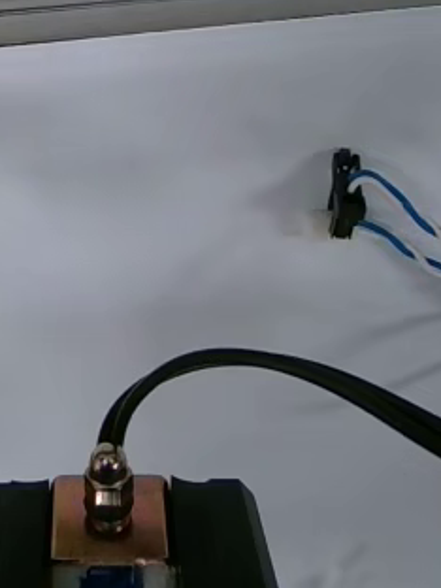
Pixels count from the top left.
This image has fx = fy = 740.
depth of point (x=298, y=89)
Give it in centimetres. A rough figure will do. It's about 12 centimetres away.
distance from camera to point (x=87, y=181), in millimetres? Point (x=87, y=181) sits about 122 millimetres away.
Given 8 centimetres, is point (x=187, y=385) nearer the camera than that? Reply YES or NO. NO.
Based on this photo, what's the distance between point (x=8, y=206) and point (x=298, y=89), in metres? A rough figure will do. It's about 0.05 metres.
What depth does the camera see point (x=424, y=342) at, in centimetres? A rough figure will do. It's 15 centimetres away.
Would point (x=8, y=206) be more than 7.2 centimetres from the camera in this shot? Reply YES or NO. YES.
